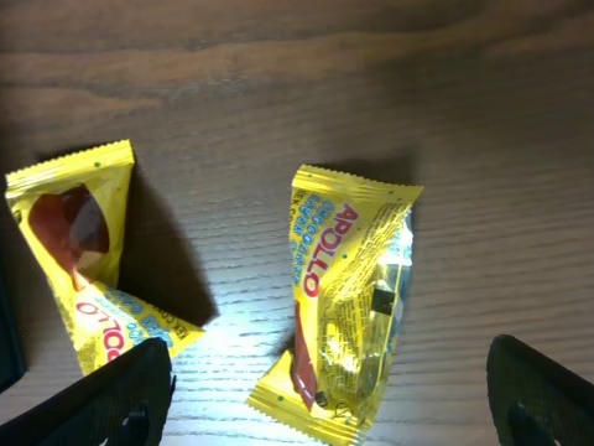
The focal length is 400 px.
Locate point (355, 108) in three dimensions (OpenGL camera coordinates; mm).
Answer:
(25, 48, -168)

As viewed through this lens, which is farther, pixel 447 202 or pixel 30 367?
pixel 30 367

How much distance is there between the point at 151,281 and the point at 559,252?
0.603ft

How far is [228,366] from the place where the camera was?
7.68 inches

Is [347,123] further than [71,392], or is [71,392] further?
[347,123]

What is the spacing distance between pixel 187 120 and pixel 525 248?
0.514 ft

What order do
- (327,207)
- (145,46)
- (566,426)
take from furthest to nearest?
(145,46), (327,207), (566,426)

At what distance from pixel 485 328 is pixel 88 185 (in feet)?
0.603

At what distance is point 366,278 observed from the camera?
0.160m

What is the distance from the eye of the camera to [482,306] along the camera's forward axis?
0.172 meters

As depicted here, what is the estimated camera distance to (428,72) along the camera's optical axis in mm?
161

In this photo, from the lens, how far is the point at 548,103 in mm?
155

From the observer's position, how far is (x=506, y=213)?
0.539ft

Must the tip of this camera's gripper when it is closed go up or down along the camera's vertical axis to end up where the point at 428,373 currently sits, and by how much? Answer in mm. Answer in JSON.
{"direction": "down", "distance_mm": 34}

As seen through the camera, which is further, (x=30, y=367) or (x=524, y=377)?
(x=30, y=367)

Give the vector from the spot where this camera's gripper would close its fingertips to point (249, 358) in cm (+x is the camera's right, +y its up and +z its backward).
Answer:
(-2.8, -3.0, -9.8)

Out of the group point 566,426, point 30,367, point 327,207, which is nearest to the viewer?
point 566,426

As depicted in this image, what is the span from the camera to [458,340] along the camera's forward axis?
0.176 metres

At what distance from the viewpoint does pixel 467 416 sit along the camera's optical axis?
0.591 feet

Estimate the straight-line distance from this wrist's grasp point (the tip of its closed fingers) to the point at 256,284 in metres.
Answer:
0.095

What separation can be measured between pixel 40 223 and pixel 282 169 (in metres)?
0.100

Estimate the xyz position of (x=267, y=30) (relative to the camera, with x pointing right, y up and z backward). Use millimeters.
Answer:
(-12, 81, -169)

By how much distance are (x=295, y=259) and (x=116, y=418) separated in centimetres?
8.7

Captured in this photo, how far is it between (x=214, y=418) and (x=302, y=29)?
0.185m

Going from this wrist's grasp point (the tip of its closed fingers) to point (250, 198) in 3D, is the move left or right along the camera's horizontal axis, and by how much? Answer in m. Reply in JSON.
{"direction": "left", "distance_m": 0.026}

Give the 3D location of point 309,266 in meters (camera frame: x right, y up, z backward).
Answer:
(0.005, -0.016, -0.146)

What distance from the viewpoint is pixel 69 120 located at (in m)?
0.189
